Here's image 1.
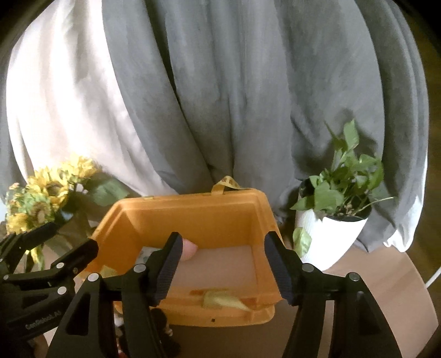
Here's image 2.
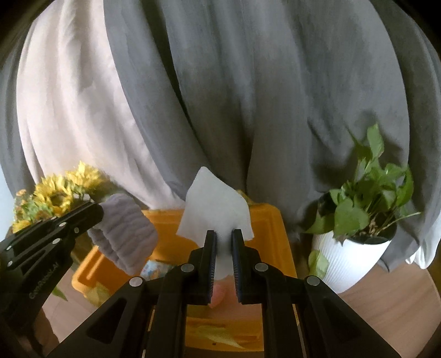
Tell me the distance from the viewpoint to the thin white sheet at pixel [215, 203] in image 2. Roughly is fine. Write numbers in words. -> twelve centimetres
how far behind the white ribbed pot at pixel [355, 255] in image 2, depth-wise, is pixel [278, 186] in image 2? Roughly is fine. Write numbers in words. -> twelve centimetres
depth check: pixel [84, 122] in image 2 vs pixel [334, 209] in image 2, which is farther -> pixel [84, 122] in image 2
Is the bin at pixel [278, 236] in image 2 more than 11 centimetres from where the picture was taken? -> yep
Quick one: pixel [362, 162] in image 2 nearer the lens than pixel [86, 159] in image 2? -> yep
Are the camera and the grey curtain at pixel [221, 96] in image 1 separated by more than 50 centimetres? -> nope
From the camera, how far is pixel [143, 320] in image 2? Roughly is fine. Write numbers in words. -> five centimetres
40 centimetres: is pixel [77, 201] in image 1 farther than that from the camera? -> nope
